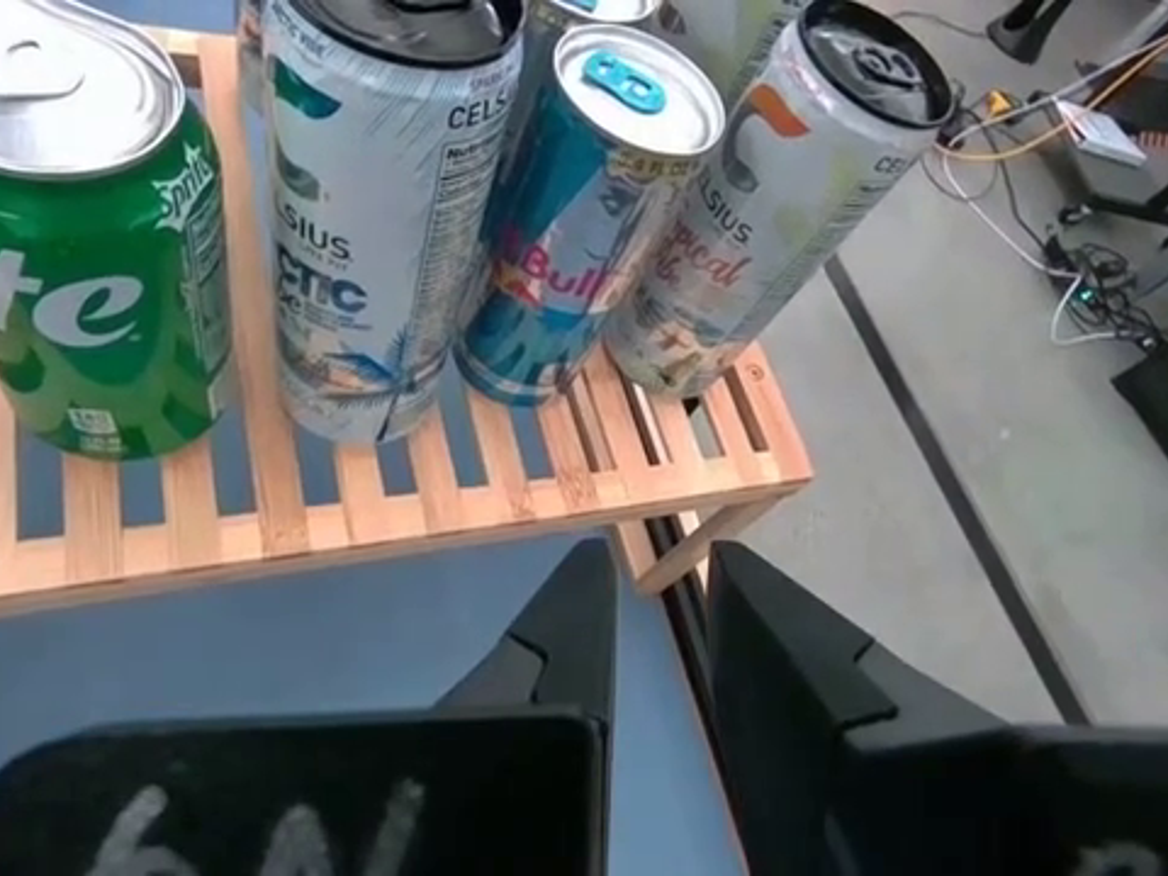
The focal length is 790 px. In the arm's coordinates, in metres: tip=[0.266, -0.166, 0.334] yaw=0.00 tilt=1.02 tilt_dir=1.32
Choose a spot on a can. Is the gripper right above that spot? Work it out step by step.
Can: pixel (59, 193)
Going straight down, the gripper lands at: (429, 794)
Error right in the picture ≈ -0.113 m
Error up in the picture ≈ 0.084 m
Picture right, in the arm's axes = (cos(yaw), sin(yaw)) = (cos(0.00), sin(0.00)) = (1.000, 0.000)
Picture up, in the arm's axes = (-sin(yaw), cos(yaw)) = (0.000, 1.000)
Move = error right · picture right + error up · picture up = -0.113 · (1.000, 0.000) + 0.084 · (0.000, 1.000) = (-0.113, 0.084) m
New position = tip + move = (0.266, -0.166) + (-0.113, 0.084) = (0.153, -0.082) m
Distance to move = √((-0.113)² + 0.084²) = 0.141 m
Lined up (within 0.02 m)? 0.141 ≥ 0.02, so no
